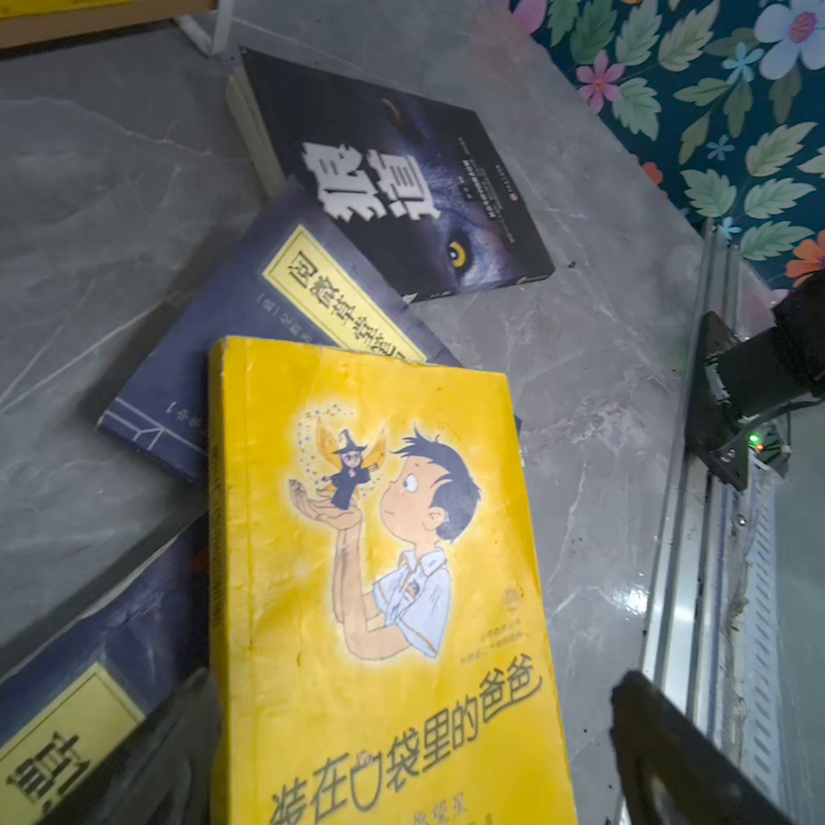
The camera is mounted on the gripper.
### Is the end effector positioned to the right of the book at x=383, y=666?
Yep

### From the camera's view, does the gripper sit left or right of the yellow label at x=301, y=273?
Right

### Does the yellow label need to move down or up in the image so that it reaches the book?
Down

